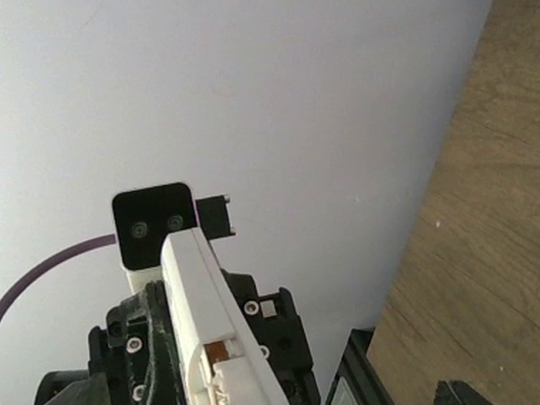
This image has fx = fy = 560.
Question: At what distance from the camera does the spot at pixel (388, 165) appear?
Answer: roughly 71.2 centimeters

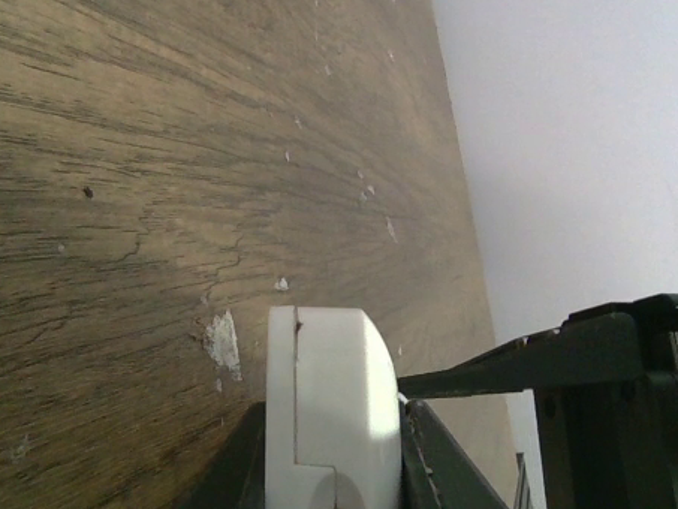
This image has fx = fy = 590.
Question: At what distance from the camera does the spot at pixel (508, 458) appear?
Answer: roughly 65.3 centimeters

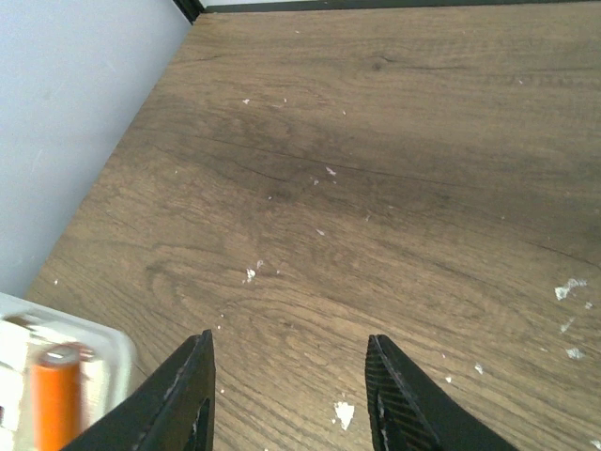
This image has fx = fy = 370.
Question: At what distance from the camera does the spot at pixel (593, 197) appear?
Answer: roughly 28.7 centimeters

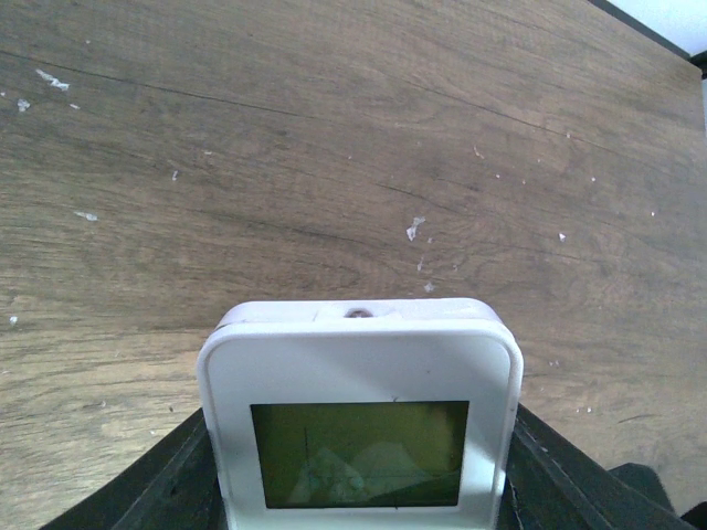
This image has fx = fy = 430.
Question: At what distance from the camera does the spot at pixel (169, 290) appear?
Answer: roughly 23.7 centimeters

